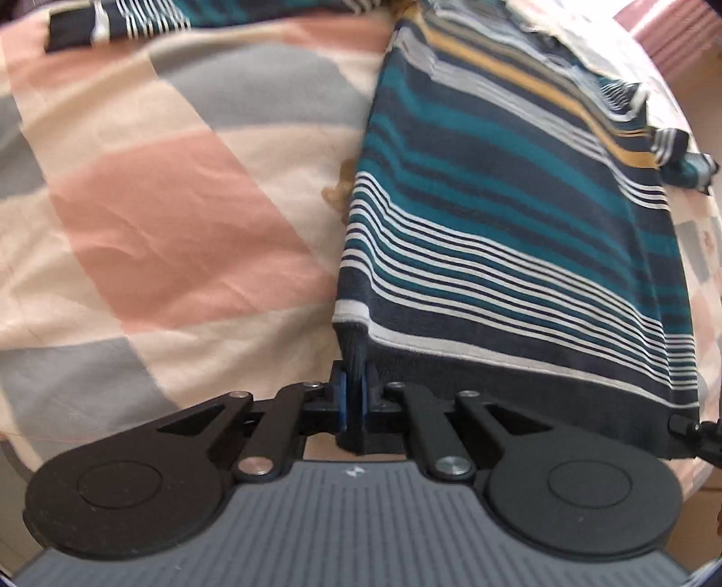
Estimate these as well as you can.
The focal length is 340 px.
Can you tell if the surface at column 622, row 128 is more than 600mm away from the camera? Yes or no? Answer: no
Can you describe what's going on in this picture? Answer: A piece of clothing is spread out on a surface covered with patterned fabric. A black gripper in the foreground is at one of its bottom corners, and another black gripper is partly visible near the other bottom corner.
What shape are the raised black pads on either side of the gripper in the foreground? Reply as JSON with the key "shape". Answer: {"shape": "round"}
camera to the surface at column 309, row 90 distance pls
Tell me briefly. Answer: 194mm or so.
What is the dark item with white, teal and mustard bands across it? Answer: It is a long-sleeved striped top, such as a sweater.
